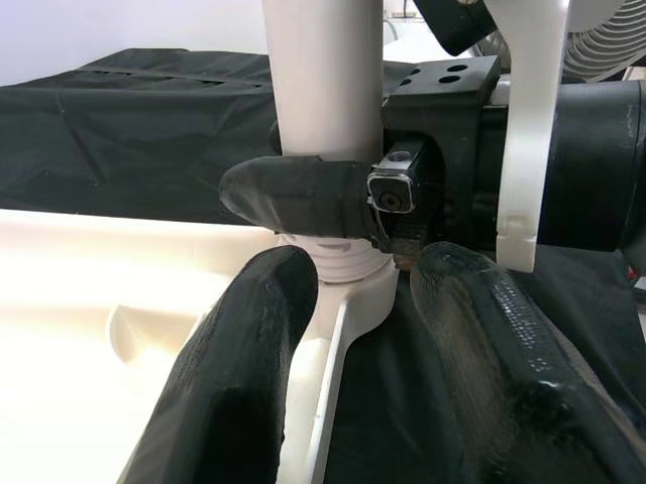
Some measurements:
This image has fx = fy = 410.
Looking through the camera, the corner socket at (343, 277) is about 16.5 centimeters away.
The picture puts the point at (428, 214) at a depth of 11.3 centimeters.
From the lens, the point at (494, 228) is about 10.8 centimeters away.
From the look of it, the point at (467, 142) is 10.5 centimeters from the camera.
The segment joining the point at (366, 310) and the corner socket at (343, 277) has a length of 2.4 centimeters.
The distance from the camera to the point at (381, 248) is 12.2 centimeters.
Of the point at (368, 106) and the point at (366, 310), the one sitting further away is the point at (366, 310).
